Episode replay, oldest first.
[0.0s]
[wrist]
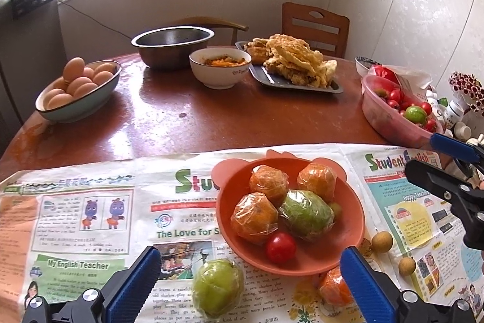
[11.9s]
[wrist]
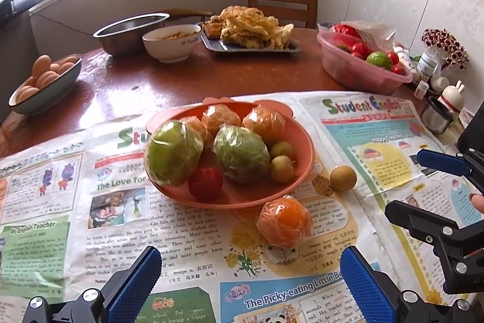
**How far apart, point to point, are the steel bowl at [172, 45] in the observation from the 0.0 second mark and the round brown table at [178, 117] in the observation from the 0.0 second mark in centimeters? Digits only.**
17.0

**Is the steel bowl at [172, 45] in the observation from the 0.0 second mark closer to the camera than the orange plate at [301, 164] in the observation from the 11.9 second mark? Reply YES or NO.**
NO

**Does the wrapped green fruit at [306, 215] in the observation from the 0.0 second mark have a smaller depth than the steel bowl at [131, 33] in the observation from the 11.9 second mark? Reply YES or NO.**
YES

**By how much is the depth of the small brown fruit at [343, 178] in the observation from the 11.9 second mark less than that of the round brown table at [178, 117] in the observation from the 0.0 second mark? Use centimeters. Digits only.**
12.1

